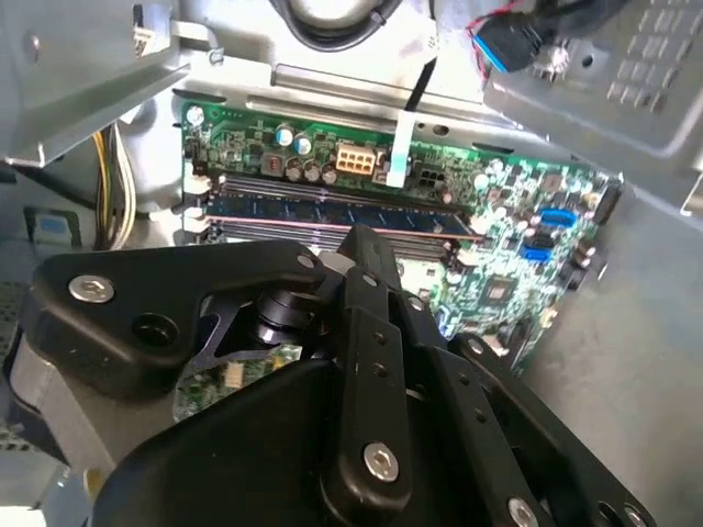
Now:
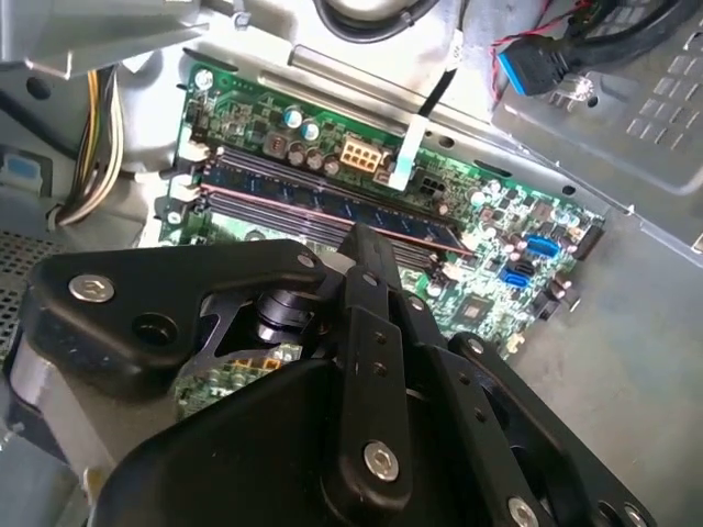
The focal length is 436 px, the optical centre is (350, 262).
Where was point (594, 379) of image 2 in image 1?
[632, 345]
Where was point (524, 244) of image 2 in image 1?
[537, 218]
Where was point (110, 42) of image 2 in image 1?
[81, 119]
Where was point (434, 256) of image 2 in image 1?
[447, 244]
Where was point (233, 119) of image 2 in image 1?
[229, 147]
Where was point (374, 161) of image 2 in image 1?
[369, 164]
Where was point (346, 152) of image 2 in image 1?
[340, 159]
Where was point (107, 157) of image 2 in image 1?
[122, 202]
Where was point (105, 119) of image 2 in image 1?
[114, 168]
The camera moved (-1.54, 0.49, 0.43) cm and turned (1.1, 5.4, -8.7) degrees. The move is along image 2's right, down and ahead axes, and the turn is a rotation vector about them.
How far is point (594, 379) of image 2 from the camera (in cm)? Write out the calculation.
Same point in image 1: (632, 345)
Lens distortion: small
Corrected for the turn = (632, 345) rotated by (-1.1, -5.4, 8.7) degrees = (563, 386)
Disparity in x = 563 − 594 = -31 px
Pixels from centre = 563 − 350 = 213 px
Depth = (focal length × move right − pixels from centre × move ahead) / disparity = (436 × (-1.54) − 213 × 0.43) / (-31) = (-671.44 − 91.59) / (-31) = -763.03 / (-31) = 24.6 cm
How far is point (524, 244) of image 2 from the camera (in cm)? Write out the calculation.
Same point in image 1: (537, 218)
Lens distortion: small
Corrected for the turn = (537, 218) rotated by (-1.1, -5.4, 8.7) degrees = (494, 252)
Disparity in x = 494 − 524 = -30 px
Pixels from centre = 494 − 350 = 144 px
Depth = (focal length × move right − pixels from centre × move ahead) / disparity = (436 × (-1.54) − 144 × 0.43) / (-30) = (-671.44 − 61.92) / (-30) = -733.36 / (-30) = 24.4 cm
